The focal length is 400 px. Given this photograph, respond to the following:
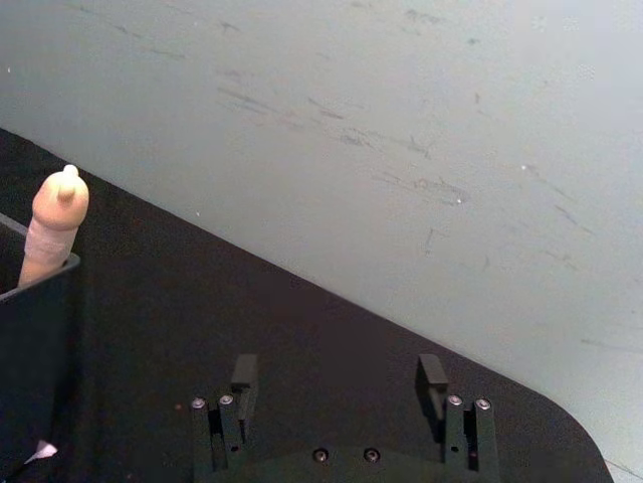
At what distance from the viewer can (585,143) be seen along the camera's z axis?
1.110 ft

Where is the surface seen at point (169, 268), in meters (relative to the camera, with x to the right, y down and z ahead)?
(-0.146, 0.026, 0.383)

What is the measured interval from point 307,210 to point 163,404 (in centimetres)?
23.5

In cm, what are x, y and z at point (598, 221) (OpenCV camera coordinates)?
(25.4, -1.8, 35.7)

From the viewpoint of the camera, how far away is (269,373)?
0.328m

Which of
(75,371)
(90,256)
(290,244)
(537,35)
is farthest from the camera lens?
(290,244)

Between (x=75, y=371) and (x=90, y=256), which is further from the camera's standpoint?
(x=90, y=256)

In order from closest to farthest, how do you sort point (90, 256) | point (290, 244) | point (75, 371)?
point (75, 371), point (90, 256), point (290, 244)

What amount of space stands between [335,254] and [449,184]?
0.141m

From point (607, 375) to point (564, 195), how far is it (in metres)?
0.201

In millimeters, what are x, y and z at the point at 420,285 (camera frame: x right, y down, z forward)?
(109, 47, 427)

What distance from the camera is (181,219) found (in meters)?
0.456

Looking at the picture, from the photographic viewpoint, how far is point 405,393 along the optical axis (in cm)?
36.2

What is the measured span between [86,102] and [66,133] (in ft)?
0.176

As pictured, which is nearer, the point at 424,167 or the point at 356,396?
the point at 356,396

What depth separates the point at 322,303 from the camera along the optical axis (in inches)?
16.43

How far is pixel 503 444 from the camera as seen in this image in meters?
0.352

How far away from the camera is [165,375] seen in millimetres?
297

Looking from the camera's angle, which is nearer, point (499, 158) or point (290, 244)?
point (499, 158)

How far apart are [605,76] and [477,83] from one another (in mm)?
97

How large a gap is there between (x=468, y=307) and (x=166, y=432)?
0.311 metres

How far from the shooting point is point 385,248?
42.3cm

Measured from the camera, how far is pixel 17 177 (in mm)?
420
